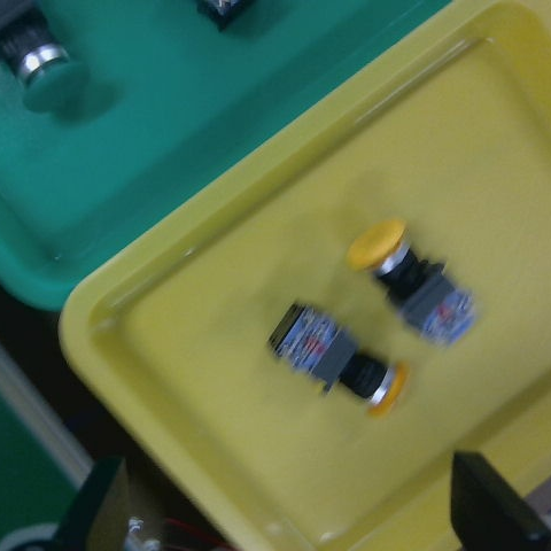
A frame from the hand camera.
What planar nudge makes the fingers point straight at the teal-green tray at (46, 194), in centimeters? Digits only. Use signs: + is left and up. (12.5, 9.1)
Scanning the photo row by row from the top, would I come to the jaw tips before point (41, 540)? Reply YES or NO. YES
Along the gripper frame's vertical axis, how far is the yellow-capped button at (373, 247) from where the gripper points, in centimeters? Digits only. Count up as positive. 6.1
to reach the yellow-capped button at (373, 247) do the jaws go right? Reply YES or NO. YES
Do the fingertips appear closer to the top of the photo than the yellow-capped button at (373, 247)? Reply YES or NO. NO
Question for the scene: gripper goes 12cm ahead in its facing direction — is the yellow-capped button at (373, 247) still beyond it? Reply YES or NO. YES
